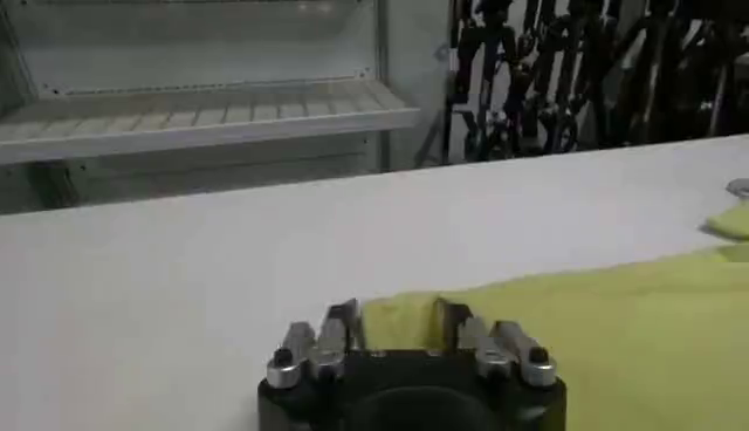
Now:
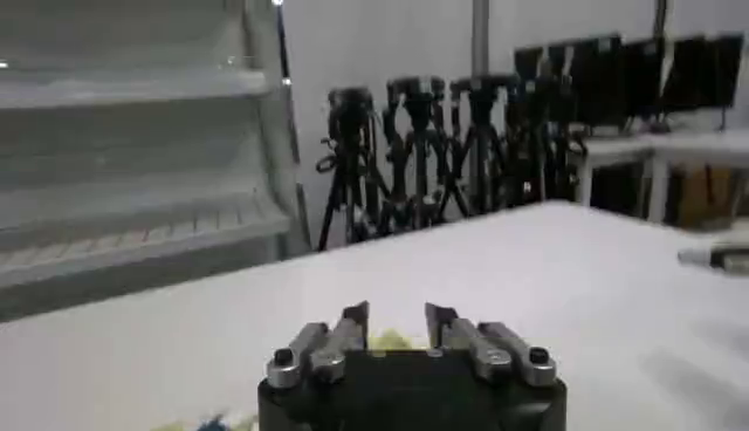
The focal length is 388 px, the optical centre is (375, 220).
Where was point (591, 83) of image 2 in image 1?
out of view
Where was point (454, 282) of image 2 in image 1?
out of view
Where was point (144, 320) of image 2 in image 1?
[329, 223]
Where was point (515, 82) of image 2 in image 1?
out of view
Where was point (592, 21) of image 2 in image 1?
out of view
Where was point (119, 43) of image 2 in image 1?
out of view
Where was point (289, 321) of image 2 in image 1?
[560, 257]
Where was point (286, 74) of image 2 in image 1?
out of view
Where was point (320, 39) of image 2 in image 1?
out of view
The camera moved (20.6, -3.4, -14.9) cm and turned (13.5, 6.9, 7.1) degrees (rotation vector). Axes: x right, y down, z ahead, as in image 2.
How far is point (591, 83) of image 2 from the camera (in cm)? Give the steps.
Same point in image 1: out of view, so can't triangulate
Depth ≈ 162.8 cm
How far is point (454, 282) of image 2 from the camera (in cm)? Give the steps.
Same point in image 1: out of view, so can't triangulate
Depth ≈ 49.8 cm
